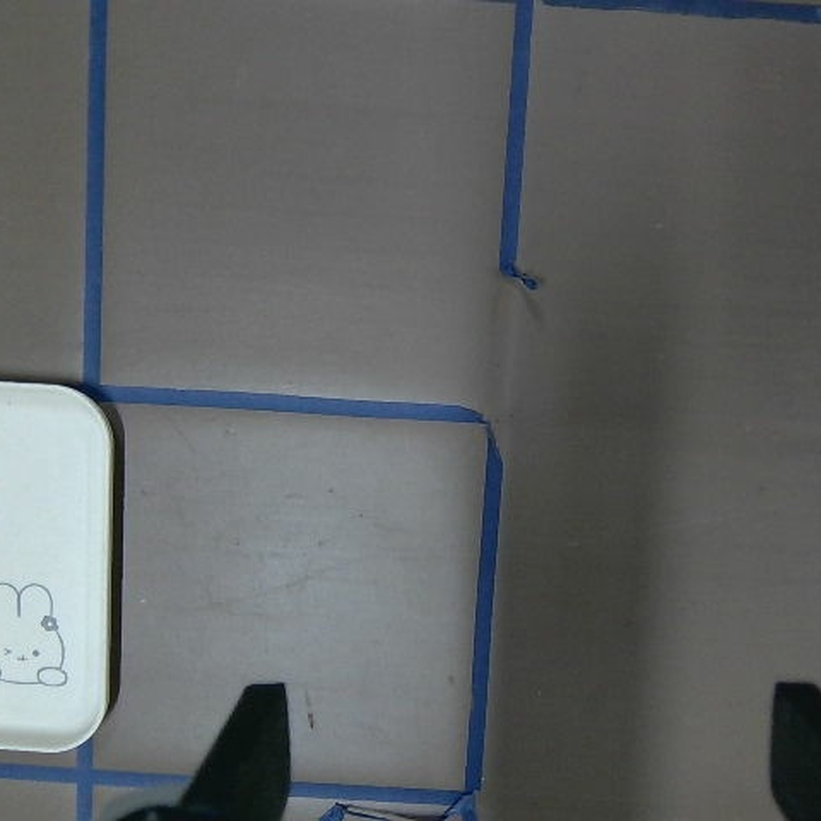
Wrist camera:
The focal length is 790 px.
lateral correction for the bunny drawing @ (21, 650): Left
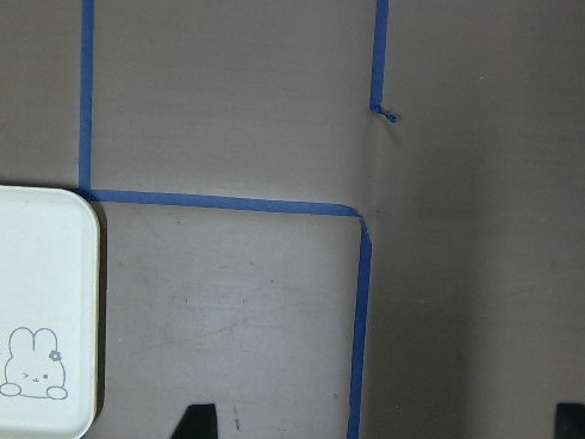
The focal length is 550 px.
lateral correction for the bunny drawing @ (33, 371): Left
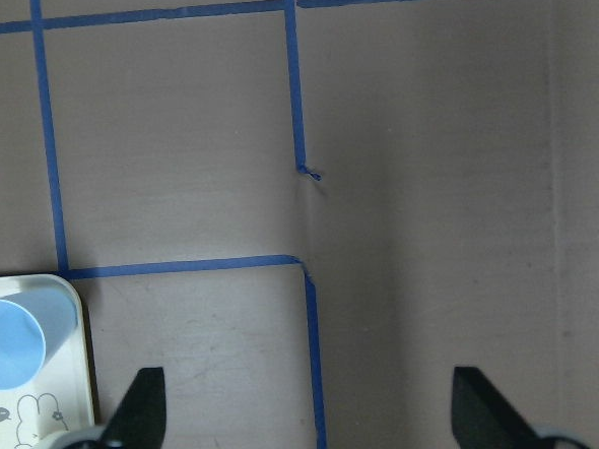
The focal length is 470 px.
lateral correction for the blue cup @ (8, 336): Left
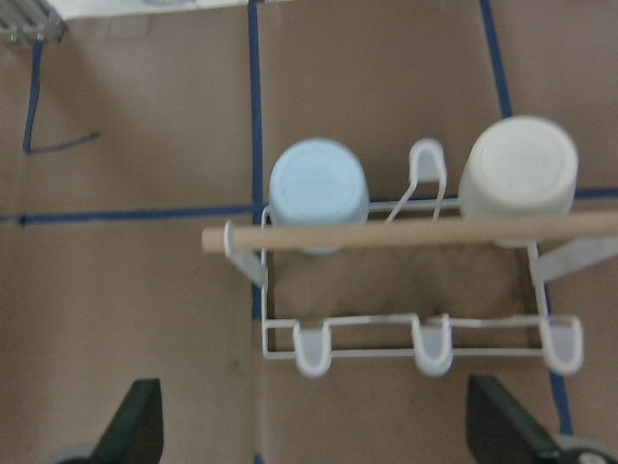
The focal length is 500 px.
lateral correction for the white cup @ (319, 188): Right
